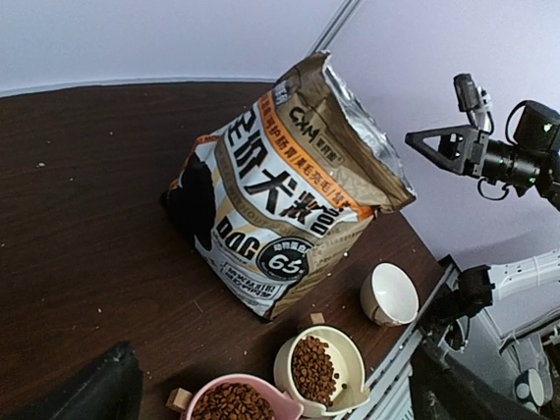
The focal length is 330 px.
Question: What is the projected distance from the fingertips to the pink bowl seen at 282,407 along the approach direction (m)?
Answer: 0.138

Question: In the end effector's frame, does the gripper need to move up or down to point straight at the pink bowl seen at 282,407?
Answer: down

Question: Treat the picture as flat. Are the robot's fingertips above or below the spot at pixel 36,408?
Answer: above

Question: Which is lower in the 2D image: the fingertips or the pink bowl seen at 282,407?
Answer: the pink bowl seen at 282,407

